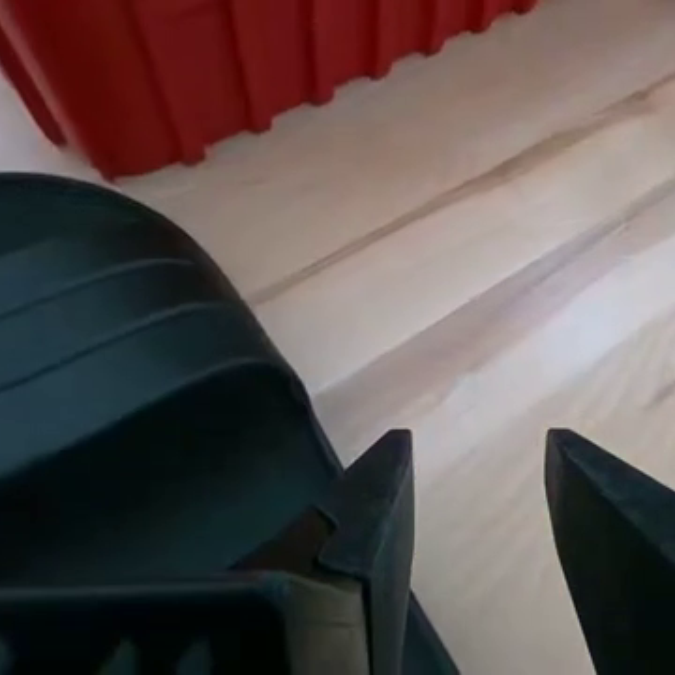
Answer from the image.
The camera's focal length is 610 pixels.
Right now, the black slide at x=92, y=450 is 9cm from the gripper tips.
